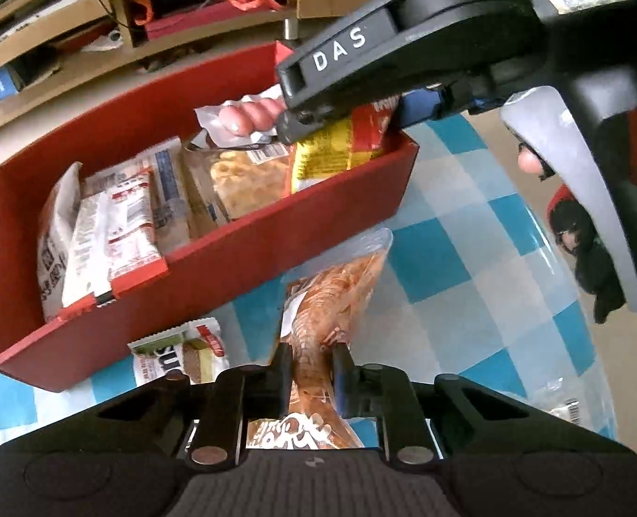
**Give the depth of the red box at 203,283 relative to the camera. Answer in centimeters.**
I'd say 18.3 centimeters.

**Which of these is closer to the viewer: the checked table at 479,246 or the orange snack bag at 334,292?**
Looks like the orange snack bag.

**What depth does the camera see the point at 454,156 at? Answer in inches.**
The point at 454,156 sits about 11.7 inches away.

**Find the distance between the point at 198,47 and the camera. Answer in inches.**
The point at 198,47 sits about 31.5 inches away.

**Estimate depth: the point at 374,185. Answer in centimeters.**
The depth is 20.7 centimeters.

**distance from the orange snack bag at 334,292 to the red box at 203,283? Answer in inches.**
My estimate is 3.1 inches.

